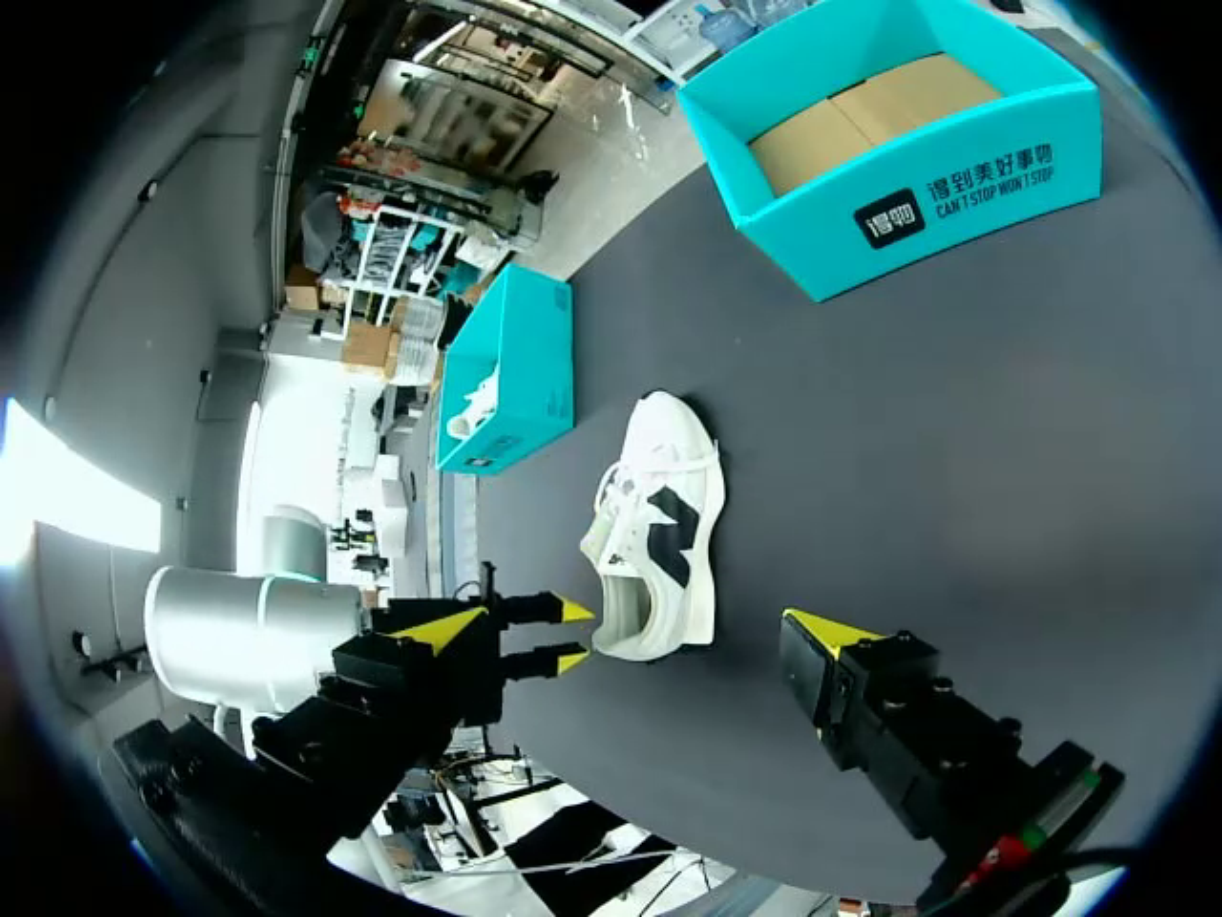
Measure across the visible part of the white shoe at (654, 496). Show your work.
True size ≈ 28.0 cm
Endpoints: (641, 659), (663, 392)
Size in pixels = √((663 − 641)² + (659 − 392)²) = 268 px
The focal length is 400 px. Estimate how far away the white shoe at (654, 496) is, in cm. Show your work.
Distance from the camera = focal length × true size / size in pixels = 400 × 28.0 / 268 = 41.8 cm
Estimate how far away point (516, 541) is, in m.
0.775
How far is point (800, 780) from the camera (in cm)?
29.2
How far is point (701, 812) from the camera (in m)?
0.369
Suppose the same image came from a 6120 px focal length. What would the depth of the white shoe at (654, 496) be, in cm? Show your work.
Distance from the camera = focal length × true size / size in pixels = 6120 × 28.0 / 268 = 639.4 cm
